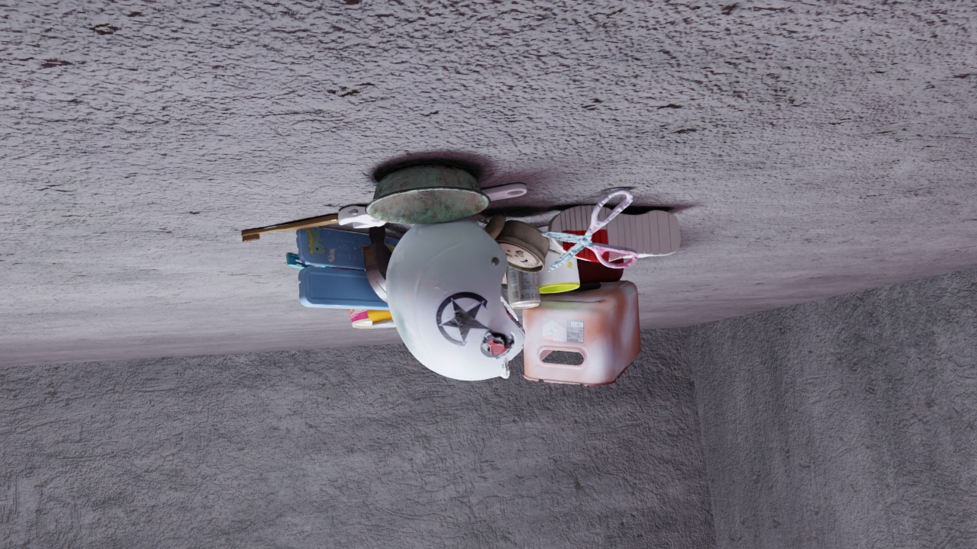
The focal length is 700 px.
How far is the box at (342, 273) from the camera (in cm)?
110.5
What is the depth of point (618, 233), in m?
1.108
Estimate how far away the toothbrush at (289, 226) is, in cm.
103.4
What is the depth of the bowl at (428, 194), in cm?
88.6
